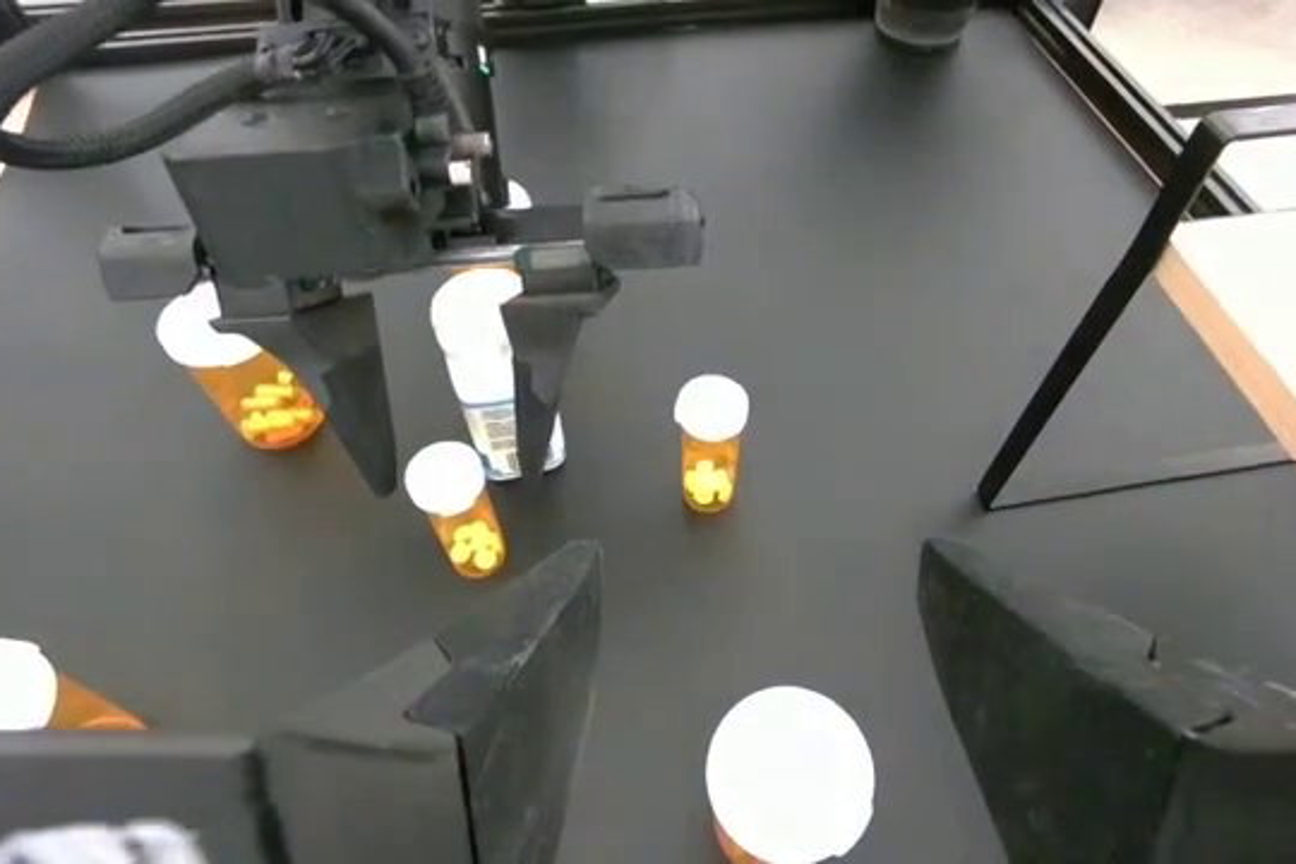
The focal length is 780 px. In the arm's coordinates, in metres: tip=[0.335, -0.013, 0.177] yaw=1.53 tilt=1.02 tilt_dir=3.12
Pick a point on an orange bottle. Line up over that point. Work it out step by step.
Orange bottle: at (788, 774)
Going straight down, the gripper lands at: (733, 785)
Gap right in the image ≈ 0.015 m
Gap up in the image ≈ 0.003 m
Image right, in the arm's axes = (cos(yaw), sin(yaw)) = (cos(1.53), sin(1.53)) = (0.041, 0.999)
Image up, in the arm's axes = (-sin(yaw), cos(yaw)) = (-0.999, 0.041)
Move = gap right × image right + gap up × image up = 0.015 × (0.041, 0.999) + 0.003 × (-0.999, 0.041) = (-0.002, 0.015) m
Target = tip + move = (0.335, -0.013) + (-0.002, 0.015) = (0.333, 0.002) m
Distance to move = √((-0.002)² + 0.015²) = 0.015 m
Lined up before moving (within 0.02 m)? 0.015 < 0.02, so yes
